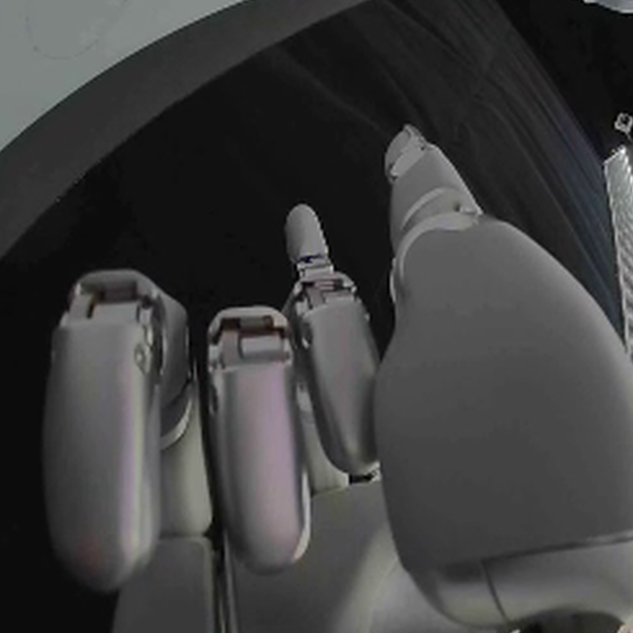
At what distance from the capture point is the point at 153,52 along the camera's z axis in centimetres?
21.4

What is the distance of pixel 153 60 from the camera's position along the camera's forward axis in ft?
0.723

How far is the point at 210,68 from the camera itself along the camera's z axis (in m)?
0.293

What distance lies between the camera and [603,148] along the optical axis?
7.328 feet

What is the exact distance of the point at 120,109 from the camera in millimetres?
225

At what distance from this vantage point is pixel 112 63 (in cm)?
18.1

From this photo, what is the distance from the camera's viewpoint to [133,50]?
18.9cm

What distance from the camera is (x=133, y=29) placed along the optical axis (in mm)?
175
